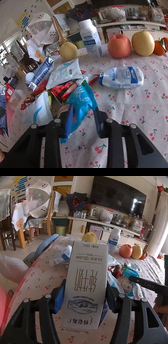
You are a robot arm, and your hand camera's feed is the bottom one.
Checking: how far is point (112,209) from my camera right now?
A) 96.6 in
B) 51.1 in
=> B
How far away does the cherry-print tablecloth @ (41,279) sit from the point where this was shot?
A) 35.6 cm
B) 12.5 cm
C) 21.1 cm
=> C
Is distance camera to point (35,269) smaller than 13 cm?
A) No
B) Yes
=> A
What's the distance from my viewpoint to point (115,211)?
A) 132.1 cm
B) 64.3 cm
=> A
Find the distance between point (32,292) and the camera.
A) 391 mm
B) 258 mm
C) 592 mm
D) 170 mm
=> D
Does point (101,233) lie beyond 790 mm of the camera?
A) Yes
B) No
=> A
